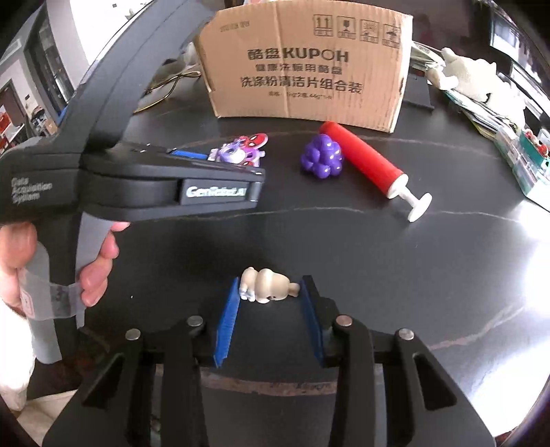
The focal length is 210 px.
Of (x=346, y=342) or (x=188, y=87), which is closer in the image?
(x=346, y=342)

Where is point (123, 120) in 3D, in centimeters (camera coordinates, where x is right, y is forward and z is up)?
(-5.0, 5.3, 3.5)

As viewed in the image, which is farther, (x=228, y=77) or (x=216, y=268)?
(x=228, y=77)

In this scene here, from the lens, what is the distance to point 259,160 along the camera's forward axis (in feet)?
0.662

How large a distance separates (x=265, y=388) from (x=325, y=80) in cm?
26.7

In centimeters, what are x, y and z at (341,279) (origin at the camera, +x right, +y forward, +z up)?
(4.7, 13.0, -3.6)

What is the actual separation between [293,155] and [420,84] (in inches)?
12.09

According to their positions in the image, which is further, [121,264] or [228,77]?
[228,77]

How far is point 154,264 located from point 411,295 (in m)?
0.197

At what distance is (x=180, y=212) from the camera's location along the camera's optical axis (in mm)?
73

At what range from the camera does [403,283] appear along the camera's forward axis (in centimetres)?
12.0

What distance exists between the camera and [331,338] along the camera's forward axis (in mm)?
68

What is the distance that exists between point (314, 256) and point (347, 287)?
0.031 metres

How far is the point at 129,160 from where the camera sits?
0.177ft

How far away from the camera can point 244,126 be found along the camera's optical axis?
0.798ft

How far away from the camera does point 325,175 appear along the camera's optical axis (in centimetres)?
17.2

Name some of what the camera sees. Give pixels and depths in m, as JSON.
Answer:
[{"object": "dark table", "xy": [395, 275], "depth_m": 0.124}, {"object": "small cream figurine", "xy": [265, 285], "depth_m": 0.114}]

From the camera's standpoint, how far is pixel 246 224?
0.163 meters
